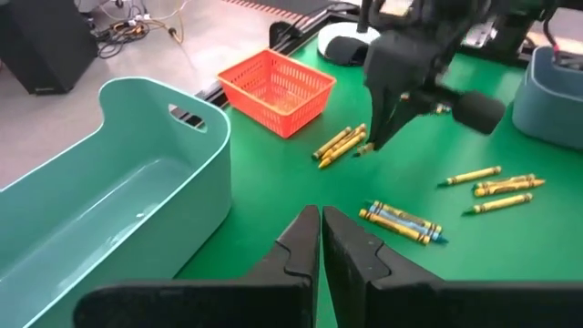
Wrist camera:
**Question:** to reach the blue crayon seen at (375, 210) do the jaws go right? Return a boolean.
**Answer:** true

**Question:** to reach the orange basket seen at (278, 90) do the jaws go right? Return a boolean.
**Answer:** false

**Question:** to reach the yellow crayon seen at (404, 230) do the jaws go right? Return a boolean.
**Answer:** true

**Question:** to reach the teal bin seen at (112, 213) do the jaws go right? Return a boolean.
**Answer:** false

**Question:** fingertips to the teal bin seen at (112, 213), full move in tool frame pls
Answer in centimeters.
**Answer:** left by 22.6 cm / down by 11.6 cm / forward by 21.0 cm

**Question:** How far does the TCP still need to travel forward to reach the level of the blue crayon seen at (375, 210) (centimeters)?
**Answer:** approximately 20.9 cm

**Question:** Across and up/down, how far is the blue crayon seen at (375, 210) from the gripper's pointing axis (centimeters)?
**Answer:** right by 8.4 cm / down by 10.9 cm

